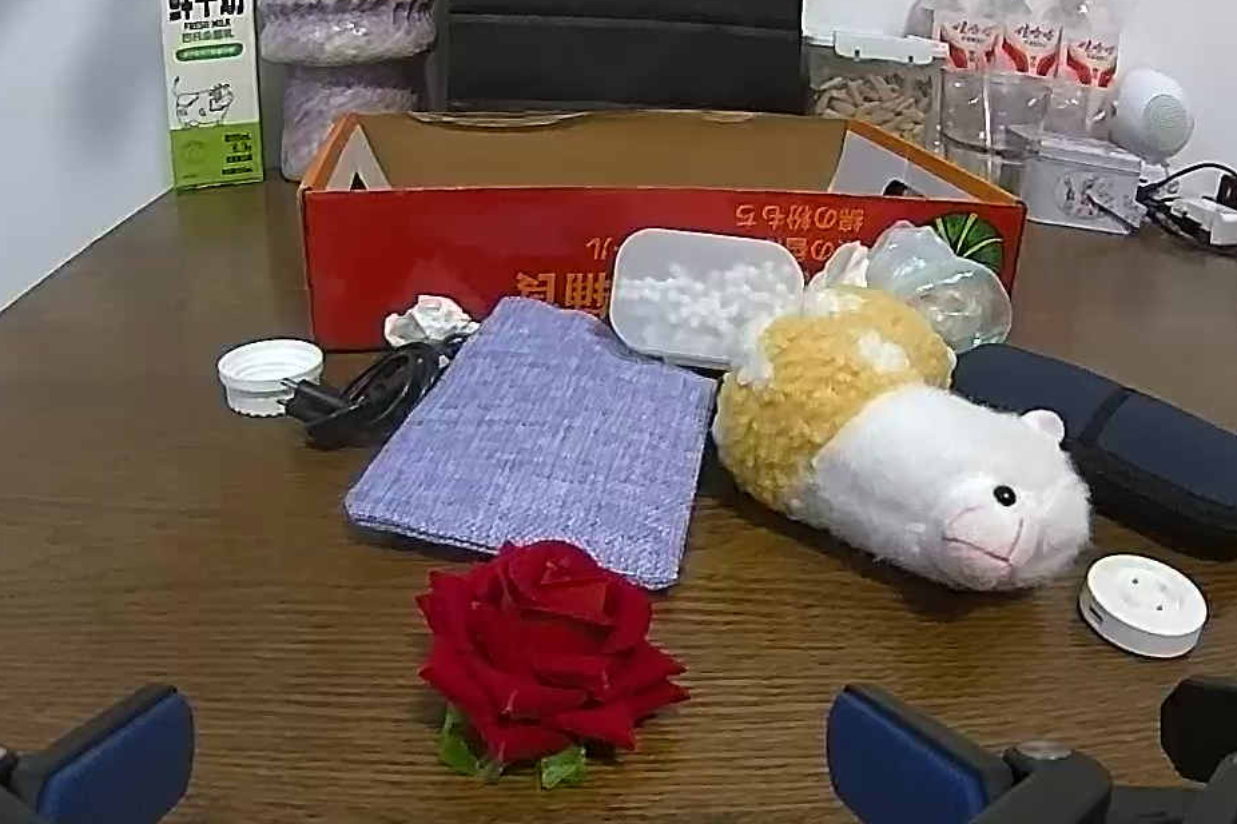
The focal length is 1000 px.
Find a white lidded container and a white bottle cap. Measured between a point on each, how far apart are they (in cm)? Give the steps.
White lidded container: at (701, 295), depth ~ 32.7 cm
White bottle cap: at (270, 371), depth ~ 37.3 cm
Offset in the image plane ~ 15.7 cm
Depth offset = 37.3 - 32.7 = 4.6 cm
Distance = sqrt(offset in the image plane**2 + depth offset**2) = sqrt(15.7**2 + 4.6**2) = 16.4 cm
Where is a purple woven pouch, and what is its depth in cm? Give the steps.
Position in the image: (541, 442)
Opposite edges: (413, 409), (701, 466)
Span in pixels = sqrt((701 - 413)**2 + (466 - 409)**2) = 294 px
Physical span ~ 9.4 cm
Depth = focal length * physical span / span in pixels = 1000 * 9.4 / 294 = 32.0 cm
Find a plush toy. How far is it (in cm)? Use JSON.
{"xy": [902, 436], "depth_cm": 26.3}
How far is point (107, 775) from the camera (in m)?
0.112
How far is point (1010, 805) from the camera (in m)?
0.082
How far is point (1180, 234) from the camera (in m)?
0.679
